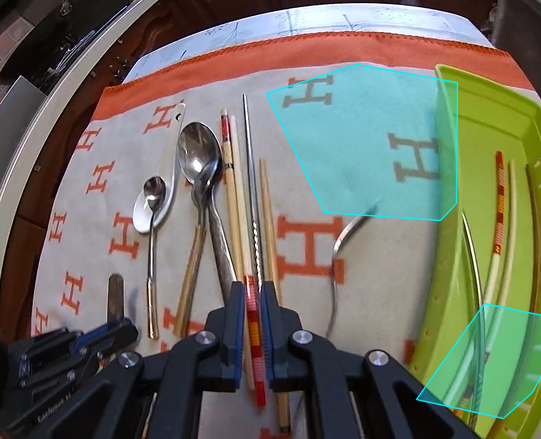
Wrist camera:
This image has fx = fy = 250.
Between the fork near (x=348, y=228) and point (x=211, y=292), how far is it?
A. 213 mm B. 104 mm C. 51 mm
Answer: B
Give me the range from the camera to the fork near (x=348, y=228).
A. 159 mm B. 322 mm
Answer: A
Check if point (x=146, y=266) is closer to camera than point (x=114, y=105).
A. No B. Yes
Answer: B
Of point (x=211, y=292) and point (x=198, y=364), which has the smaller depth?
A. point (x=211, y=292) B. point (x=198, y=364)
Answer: B
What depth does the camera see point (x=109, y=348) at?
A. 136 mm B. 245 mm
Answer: A
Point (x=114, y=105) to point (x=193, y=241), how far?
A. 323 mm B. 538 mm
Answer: A
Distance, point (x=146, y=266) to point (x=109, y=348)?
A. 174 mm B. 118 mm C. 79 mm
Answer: C
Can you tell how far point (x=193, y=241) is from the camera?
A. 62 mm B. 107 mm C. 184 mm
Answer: C
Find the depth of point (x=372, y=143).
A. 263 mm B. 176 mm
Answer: B
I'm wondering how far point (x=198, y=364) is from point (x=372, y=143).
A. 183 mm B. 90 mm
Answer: A
